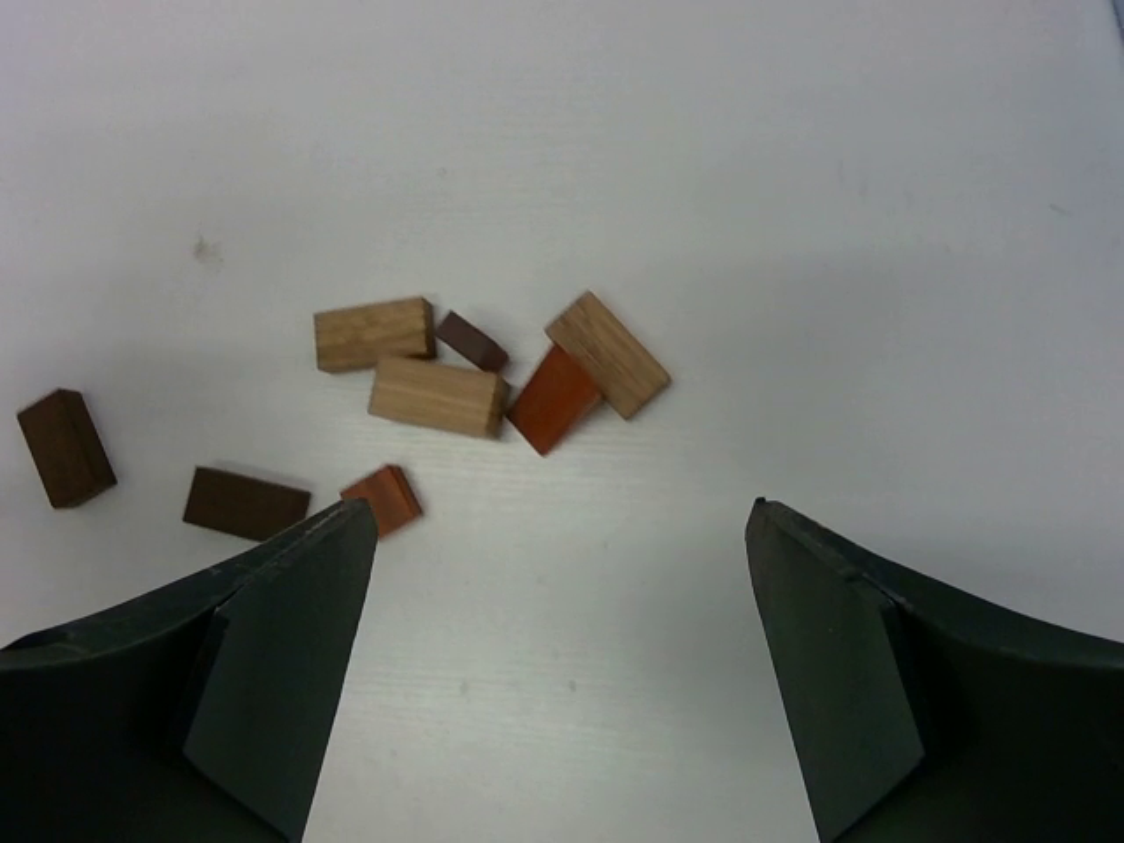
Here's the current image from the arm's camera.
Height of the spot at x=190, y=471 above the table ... 0.0 centimeters
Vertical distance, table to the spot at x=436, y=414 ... 2.9 centimeters
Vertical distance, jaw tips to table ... 18.9 centimeters
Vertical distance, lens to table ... 33.8 centimeters
